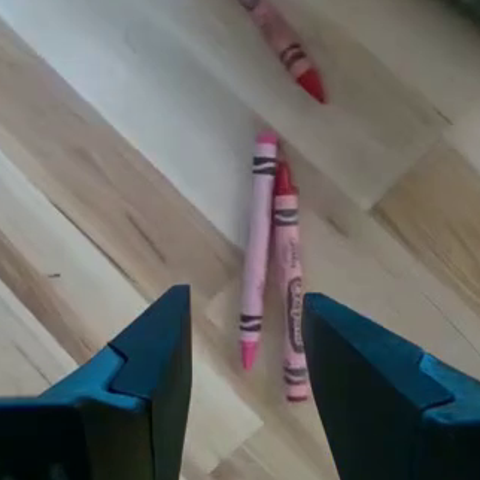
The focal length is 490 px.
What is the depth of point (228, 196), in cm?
19.4
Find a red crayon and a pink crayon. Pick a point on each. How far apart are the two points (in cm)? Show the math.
Red crayon: pixel (279, 33), depth ≈ 18.5 cm
Pink crayon: pixel (266, 151), depth ≈ 18.5 cm
Offset in the image plane ≈ 4.5 cm
Depth offset = 18.5 - 18.5 = 0.0 cm
Total distance = √(offset in the image plane² + depth offset²) = √(4.5² + 0.0²) = 4.5 cm
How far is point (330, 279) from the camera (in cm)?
18.7
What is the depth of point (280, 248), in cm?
18.8
